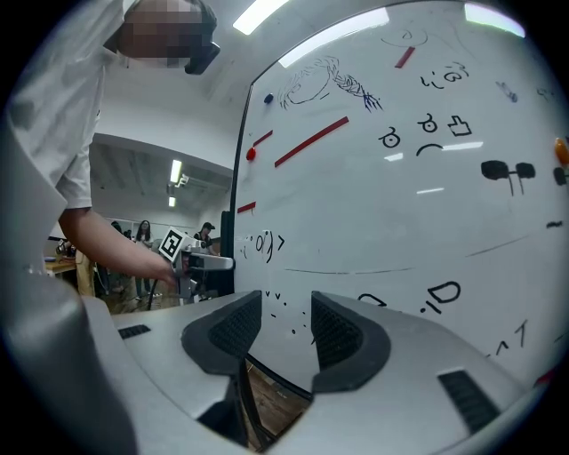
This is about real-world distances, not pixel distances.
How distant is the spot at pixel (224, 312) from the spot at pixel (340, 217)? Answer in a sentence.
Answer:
The spot at pixel (340, 217) and the spot at pixel (224, 312) are 13.5 centimetres apart.
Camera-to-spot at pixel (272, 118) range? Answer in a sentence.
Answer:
In camera coordinates, the spot at pixel (272, 118) has a depth of 24.4 centimetres.
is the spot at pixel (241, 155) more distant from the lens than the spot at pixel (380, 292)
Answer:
yes
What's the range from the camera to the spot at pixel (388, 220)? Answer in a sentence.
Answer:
The distance from the camera to the spot at pixel (388, 220) is 10.7 centimetres.
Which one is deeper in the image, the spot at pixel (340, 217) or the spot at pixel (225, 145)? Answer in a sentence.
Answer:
Measured from the camera, the farther of the spot at pixel (225, 145) and the spot at pixel (340, 217) is the spot at pixel (225, 145).
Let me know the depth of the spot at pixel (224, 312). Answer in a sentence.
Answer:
Seen from the camera, the spot at pixel (224, 312) lies at a depth of 7.0 centimetres.
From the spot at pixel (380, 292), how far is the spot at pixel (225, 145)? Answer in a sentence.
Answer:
Taking depth into account, the spot at pixel (380, 292) and the spot at pixel (225, 145) are 292.9 centimetres apart.
